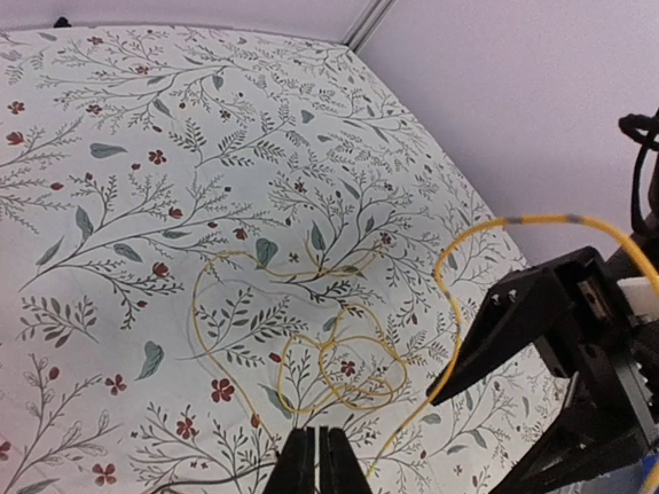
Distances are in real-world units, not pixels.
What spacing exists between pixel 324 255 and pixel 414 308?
10.7cm

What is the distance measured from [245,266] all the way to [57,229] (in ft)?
0.476

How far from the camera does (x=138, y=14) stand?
1.357ft

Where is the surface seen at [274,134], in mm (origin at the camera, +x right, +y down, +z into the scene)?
(-60, -123, 412)

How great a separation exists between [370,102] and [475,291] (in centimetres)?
33.7

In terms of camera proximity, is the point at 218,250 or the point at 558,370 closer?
the point at 558,370

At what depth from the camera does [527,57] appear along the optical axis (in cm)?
55.1

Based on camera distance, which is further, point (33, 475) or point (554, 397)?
point (554, 397)

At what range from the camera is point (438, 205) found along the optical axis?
1.722 ft

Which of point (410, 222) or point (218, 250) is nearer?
point (218, 250)

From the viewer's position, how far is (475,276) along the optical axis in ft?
1.565

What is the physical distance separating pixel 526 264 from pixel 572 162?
0.190 metres

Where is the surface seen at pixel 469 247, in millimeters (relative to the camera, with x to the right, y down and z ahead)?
(190, 0, 509)

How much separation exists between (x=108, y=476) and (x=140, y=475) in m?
0.019

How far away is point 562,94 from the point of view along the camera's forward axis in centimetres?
53.4

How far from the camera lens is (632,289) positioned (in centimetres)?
14.8

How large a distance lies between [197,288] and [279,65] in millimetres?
373

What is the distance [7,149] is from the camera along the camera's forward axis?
0.740 feet

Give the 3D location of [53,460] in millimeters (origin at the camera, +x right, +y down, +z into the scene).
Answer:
(-148, 116, 153)

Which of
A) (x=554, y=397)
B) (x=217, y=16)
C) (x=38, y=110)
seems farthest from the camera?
(x=217, y=16)

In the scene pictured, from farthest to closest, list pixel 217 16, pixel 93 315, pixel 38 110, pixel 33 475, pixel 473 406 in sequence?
pixel 217 16 → pixel 473 406 → pixel 38 110 → pixel 93 315 → pixel 33 475

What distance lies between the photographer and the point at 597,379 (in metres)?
0.153

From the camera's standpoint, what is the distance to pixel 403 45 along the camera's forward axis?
0.690m
